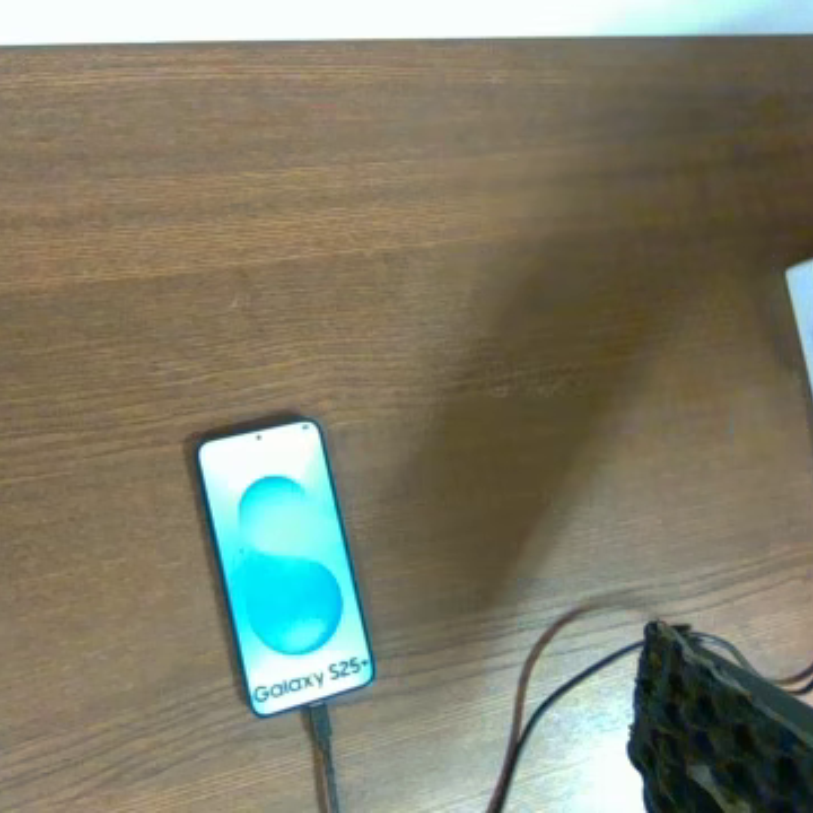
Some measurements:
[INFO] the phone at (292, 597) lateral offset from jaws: left: 5 mm
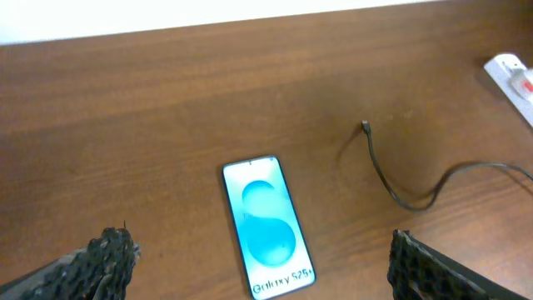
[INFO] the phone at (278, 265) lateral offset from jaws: right: 13 mm
